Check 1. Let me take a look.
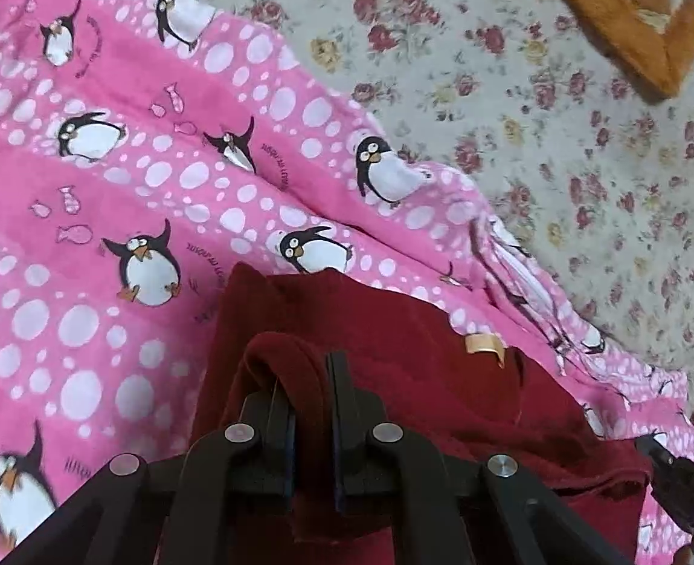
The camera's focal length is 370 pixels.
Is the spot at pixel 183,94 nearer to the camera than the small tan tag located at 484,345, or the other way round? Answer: The spot at pixel 183,94.
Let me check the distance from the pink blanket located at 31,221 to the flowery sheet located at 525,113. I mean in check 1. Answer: 0.382 m.
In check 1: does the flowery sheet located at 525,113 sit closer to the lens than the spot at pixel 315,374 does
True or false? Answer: False.
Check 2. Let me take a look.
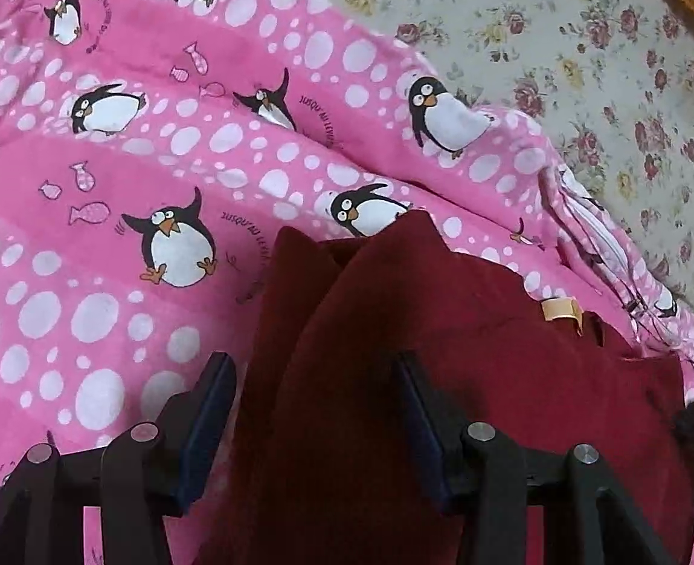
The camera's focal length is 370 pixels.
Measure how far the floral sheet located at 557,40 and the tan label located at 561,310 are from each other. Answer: 0.205 m.
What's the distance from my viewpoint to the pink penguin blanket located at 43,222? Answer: 0.130 m.
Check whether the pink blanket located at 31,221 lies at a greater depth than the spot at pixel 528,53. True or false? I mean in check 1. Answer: False.
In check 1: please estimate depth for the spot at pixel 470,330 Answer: 0.300 m.
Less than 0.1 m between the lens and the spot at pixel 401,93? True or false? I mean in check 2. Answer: False.
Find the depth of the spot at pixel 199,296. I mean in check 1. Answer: 0.190 m.
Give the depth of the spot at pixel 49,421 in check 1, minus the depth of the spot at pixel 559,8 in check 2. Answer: -0.085 m.
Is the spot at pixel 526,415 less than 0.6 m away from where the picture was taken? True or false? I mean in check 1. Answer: True.
